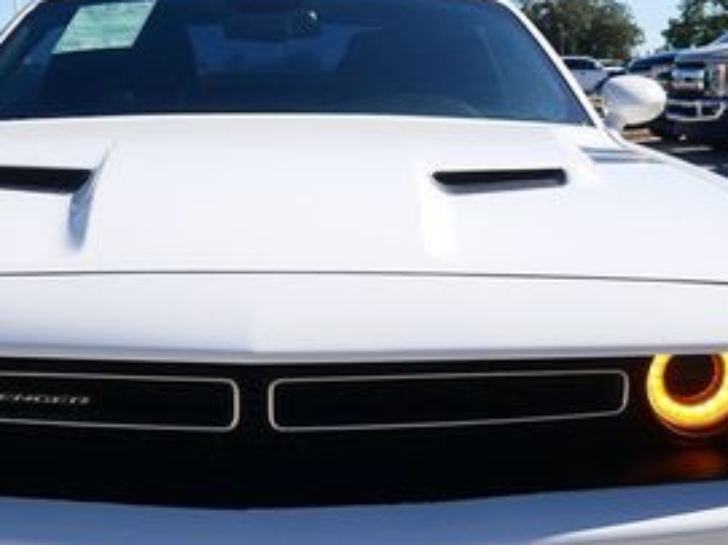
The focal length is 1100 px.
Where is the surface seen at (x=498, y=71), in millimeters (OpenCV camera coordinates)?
(326, -493, 2800)

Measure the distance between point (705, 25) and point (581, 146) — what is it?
66.2 meters

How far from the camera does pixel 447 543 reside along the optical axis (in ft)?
4.17

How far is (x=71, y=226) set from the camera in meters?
1.56

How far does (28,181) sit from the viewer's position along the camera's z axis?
185 cm

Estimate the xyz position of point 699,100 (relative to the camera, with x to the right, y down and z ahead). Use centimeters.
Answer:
(397, -202, 1369)

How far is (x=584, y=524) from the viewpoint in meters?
1.32

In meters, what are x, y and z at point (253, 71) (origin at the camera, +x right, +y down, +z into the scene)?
(-0.27, -0.49, 2.73)

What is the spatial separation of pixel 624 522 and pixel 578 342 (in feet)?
0.73

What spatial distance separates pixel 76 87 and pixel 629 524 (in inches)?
72.6

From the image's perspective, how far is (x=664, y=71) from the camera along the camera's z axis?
1728cm

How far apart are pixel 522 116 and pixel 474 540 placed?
4.99ft

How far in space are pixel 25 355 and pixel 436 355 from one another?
1.60 ft

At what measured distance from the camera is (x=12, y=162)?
1.90 metres

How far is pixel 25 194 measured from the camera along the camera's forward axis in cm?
176

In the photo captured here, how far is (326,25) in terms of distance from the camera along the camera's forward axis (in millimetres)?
2867

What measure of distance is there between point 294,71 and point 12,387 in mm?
1533

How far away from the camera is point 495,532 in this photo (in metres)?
1.29
